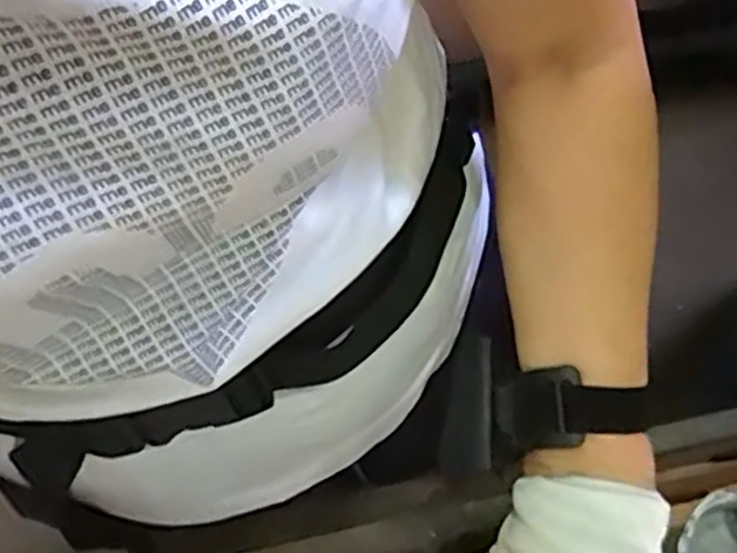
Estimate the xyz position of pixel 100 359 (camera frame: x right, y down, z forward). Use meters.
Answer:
(-0.095, 0.029, 0.308)

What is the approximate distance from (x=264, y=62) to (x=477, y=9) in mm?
170

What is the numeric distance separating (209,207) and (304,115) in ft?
0.13

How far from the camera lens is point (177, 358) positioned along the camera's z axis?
12.31 inches

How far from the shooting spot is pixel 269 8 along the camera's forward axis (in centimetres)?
21.0

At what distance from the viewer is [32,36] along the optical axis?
0.635 feet

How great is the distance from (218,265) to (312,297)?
0.187ft

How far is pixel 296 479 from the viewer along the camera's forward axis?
0.43 meters

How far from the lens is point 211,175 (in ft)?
0.78

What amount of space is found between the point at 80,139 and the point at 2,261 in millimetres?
41

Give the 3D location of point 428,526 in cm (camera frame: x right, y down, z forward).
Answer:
(4.9, 18.7, 63.3)

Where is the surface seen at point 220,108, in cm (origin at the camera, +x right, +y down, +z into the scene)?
(-4.0, -4.6, 22.3)

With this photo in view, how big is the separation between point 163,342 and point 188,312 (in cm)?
1.4

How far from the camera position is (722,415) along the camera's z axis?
569 mm

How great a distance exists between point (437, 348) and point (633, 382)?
120mm

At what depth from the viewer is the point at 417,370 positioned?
43.9 cm

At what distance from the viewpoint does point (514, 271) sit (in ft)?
1.24

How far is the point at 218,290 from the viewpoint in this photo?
1.010 ft
